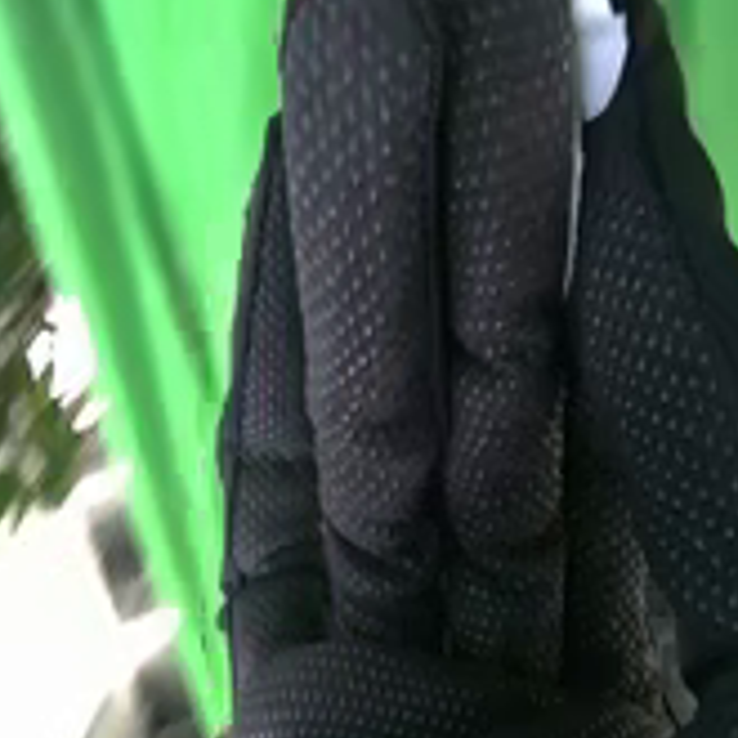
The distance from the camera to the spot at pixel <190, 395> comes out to 135cm.
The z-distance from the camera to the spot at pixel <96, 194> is 126cm.
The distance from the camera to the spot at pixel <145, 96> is 124cm.
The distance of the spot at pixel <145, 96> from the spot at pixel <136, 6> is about 11cm.
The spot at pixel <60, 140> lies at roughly 124cm from the camera.
